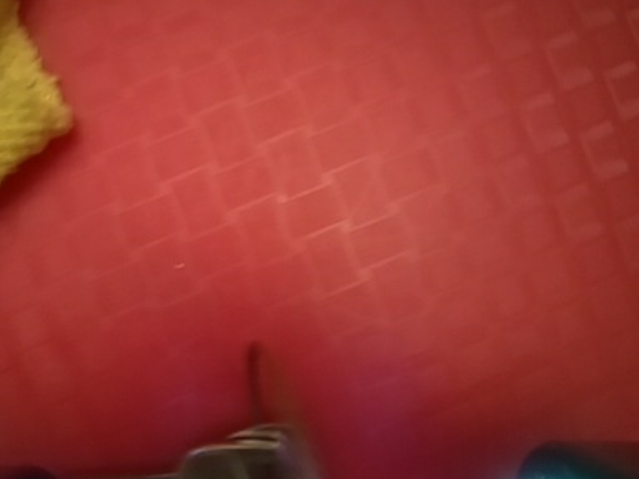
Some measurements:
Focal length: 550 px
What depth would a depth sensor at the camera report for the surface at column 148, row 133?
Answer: 0.093 m
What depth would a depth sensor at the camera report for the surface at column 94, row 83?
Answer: 0.092 m
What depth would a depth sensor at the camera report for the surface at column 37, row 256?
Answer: 0.089 m
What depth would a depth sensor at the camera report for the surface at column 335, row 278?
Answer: 0.096 m
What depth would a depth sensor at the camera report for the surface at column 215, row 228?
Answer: 0.094 m
